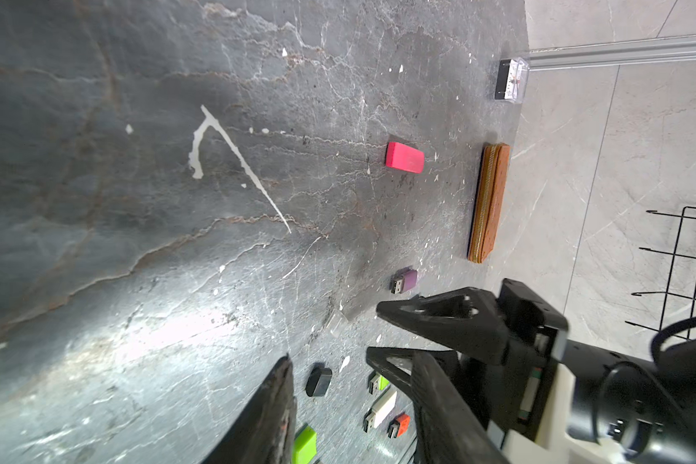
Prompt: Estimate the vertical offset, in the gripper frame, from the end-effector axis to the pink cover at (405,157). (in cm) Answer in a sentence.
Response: The TCP, moving up or down in the tool frame to center on the pink cover at (405,157), needs to go 2.4 centimeters up.

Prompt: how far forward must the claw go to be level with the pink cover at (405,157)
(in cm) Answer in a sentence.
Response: The fingertips would draw even with the pink cover at (405,157) after a forward move of 15.7 centimeters.

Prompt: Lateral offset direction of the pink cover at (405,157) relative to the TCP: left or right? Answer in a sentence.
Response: Horizontally, the pink cover at (405,157) is offset from the gripper to the right.

